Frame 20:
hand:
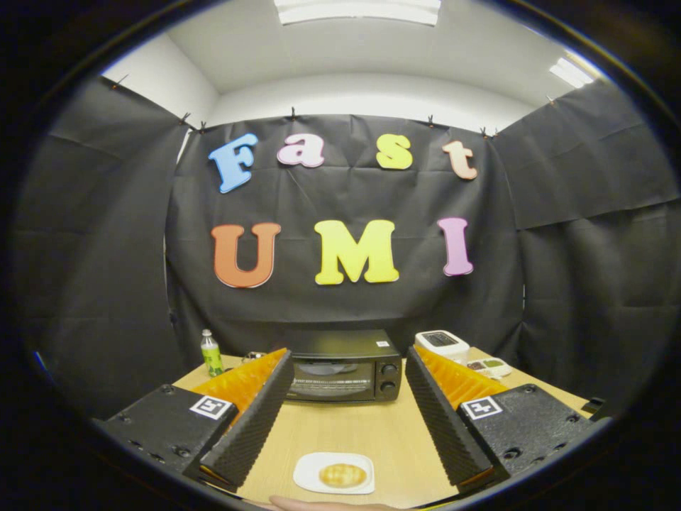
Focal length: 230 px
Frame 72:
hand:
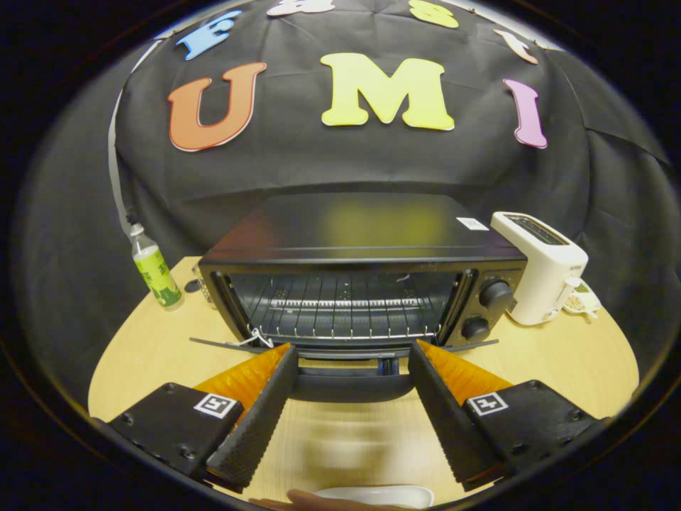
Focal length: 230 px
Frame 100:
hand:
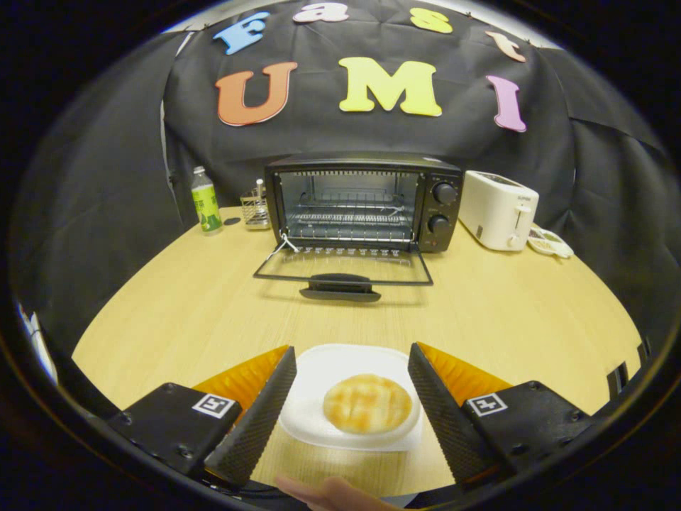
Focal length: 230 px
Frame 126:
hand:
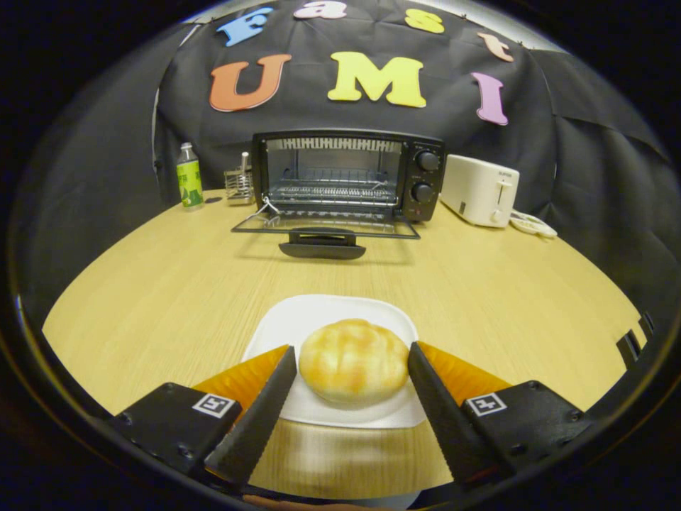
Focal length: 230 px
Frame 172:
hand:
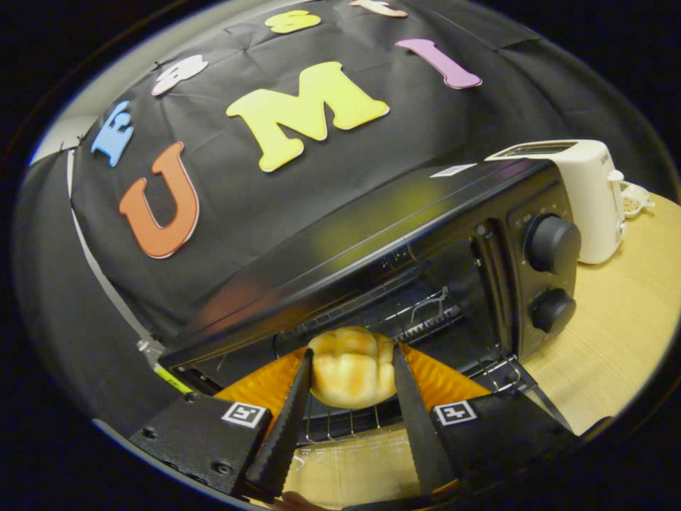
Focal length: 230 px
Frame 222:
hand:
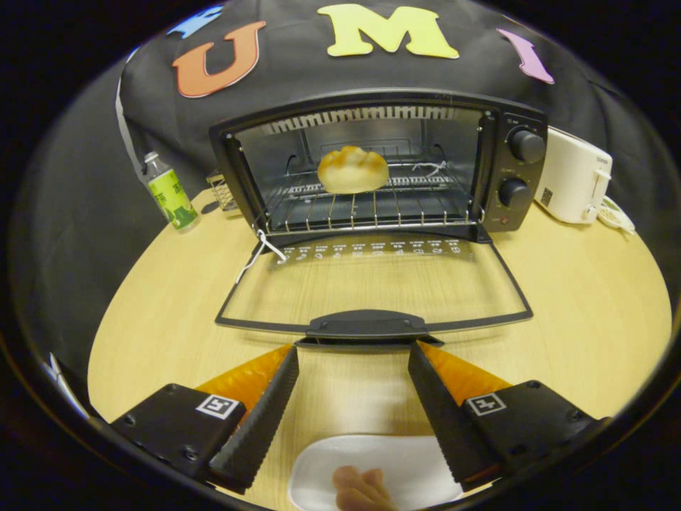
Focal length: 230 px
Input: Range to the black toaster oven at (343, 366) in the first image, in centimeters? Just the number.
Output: 48.5
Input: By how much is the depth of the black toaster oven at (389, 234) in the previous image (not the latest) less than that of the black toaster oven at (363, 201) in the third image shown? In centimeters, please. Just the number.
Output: 46.7
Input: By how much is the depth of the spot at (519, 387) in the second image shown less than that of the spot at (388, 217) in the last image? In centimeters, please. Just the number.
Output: 18.5
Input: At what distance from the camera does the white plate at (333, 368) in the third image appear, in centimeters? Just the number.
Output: 22.4
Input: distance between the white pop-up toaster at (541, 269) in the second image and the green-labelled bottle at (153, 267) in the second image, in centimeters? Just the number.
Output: 65.2
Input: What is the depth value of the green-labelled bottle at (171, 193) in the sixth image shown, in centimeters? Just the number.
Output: 33.7
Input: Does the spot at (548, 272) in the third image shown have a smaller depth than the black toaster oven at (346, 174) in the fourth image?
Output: yes
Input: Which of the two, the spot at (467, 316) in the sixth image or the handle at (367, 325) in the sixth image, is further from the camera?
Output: spot at (467, 316) in the sixth image
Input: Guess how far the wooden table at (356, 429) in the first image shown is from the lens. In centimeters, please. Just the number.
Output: 39.6
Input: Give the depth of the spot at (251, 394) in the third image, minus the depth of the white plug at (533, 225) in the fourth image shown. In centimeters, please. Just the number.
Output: -37.7
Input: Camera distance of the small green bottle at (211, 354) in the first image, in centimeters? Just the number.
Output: 58.3
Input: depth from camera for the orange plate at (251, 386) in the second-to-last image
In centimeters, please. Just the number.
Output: 8.8
